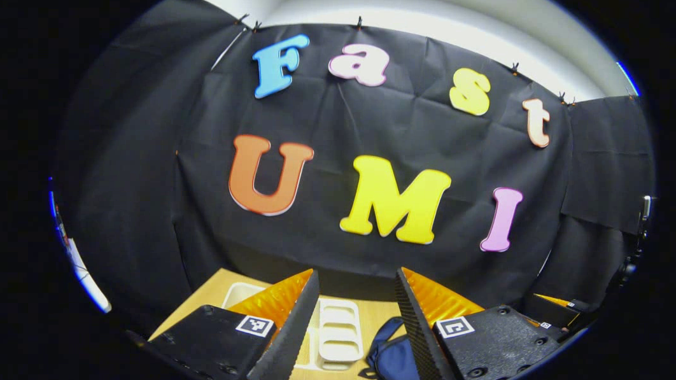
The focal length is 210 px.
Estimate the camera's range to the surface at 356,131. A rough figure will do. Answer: 611 millimetres
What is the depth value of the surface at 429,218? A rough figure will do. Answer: 638 millimetres
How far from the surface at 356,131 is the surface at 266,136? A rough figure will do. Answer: 300 millimetres
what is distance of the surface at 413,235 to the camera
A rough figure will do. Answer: 650 millimetres
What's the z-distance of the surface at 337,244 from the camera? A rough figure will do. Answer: 668 millimetres
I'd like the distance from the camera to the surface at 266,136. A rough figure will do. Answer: 629 millimetres
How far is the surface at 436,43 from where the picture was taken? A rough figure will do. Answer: 557 millimetres
